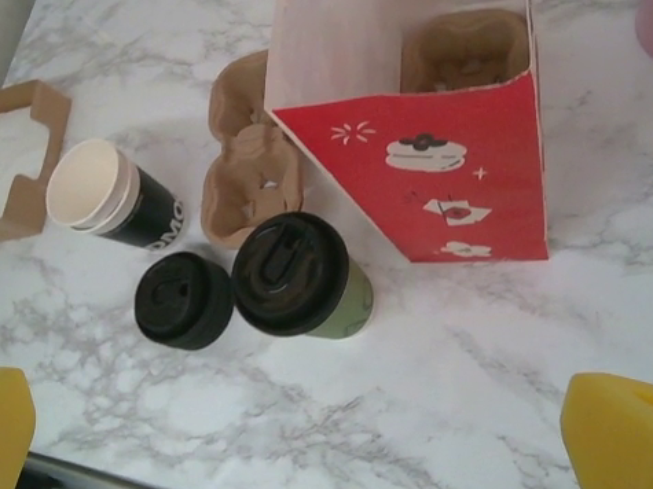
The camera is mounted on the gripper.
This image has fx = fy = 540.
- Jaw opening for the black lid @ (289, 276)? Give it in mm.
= 80
